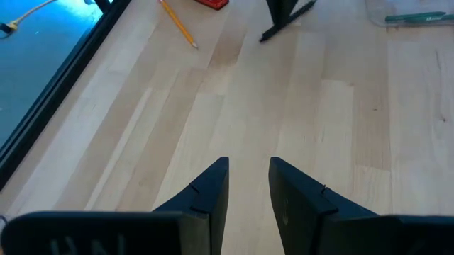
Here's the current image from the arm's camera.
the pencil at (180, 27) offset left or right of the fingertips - 10.7 centimeters left
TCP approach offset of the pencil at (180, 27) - 39.7 centimeters
